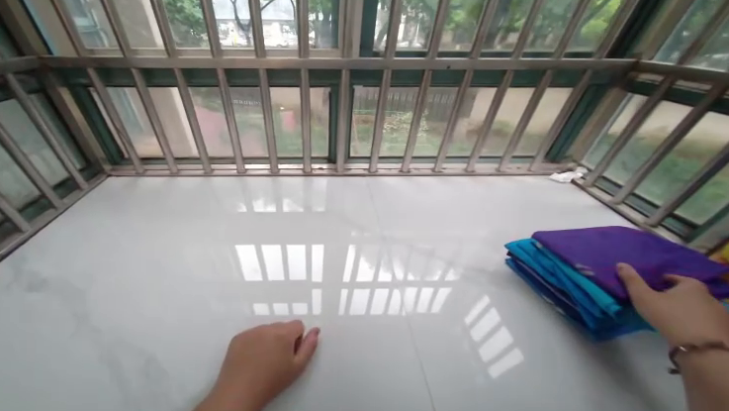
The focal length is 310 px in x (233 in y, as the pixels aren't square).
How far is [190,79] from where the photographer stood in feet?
2.230

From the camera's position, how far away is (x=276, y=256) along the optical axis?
1.324m

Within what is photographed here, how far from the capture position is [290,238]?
1250 mm

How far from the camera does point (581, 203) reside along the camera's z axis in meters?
1.014

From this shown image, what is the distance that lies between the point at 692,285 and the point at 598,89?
27.87 inches

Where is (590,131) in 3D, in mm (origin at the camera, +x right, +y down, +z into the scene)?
(655, -298, 959)

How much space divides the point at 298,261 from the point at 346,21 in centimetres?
120.0

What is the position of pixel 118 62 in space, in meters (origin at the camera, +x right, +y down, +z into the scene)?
(-0.563, -0.424, 0.568)

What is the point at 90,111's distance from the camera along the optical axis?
0.736 metres

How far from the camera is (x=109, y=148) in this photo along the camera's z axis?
0.874 m

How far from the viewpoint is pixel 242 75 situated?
28.57 inches

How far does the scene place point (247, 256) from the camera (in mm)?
1294

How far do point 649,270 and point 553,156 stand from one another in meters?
0.620

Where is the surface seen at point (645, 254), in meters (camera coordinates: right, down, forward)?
(0.467, 0.099, 0.617)

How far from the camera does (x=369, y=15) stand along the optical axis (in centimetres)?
61.1

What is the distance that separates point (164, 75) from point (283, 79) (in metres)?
0.303
